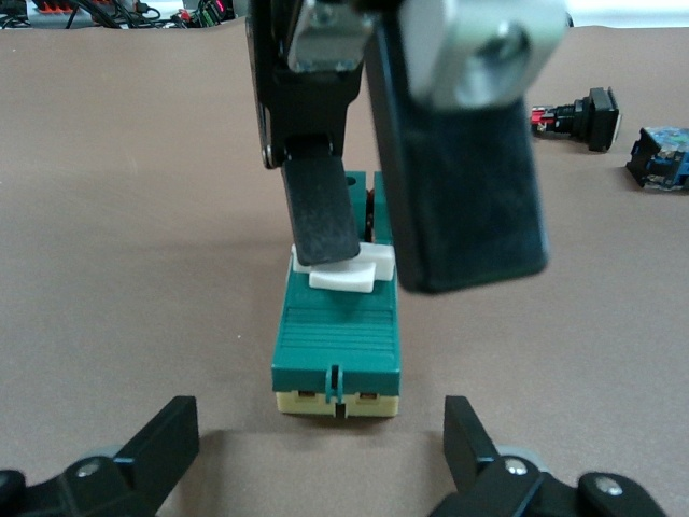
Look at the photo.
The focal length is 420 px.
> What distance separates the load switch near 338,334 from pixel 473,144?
9 centimetres.
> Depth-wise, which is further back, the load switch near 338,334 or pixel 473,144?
The load switch near 338,334.
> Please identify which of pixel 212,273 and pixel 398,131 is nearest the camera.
Pixel 398,131.
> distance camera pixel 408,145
7 centimetres.
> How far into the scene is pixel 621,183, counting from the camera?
28 centimetres.
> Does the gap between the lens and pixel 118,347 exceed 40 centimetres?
No.
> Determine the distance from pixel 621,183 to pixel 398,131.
28 centimetres.
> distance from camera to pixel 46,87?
43 centimetres.
